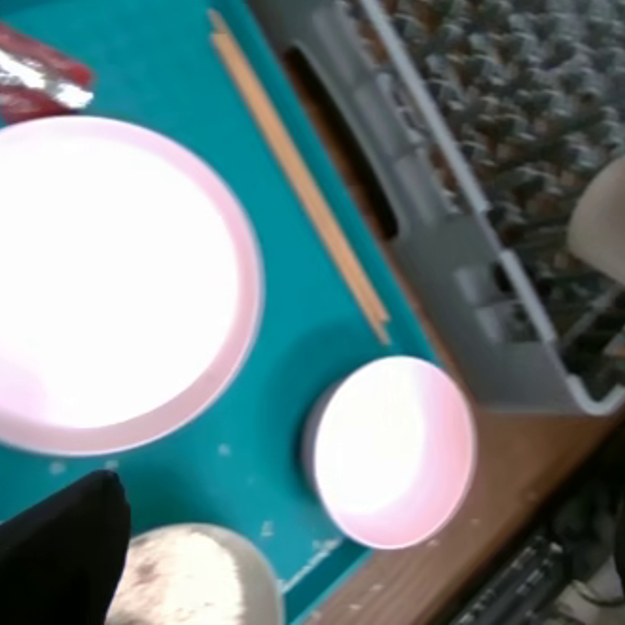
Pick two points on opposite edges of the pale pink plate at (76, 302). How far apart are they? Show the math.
True span ≈ 18.7 cm
Opposite edges: (13, 445), (151, 133)
Apparent span = √((151 − 13)² + (445 − 133)²) = 341 px
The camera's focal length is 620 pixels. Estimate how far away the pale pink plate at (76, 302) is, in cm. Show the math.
Depth = focal length × true span ÷ apparent span = 620 × 18.7 ÷ 341 = 34.0 cm
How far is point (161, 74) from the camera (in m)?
0.387
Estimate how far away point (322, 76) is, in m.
0.410
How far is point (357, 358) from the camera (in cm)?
43.5
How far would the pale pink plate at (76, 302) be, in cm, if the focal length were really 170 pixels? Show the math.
Depth = focal length × true span ÷ apparent span = 170 × 18.7 ÷ 341 = 9.3 cm
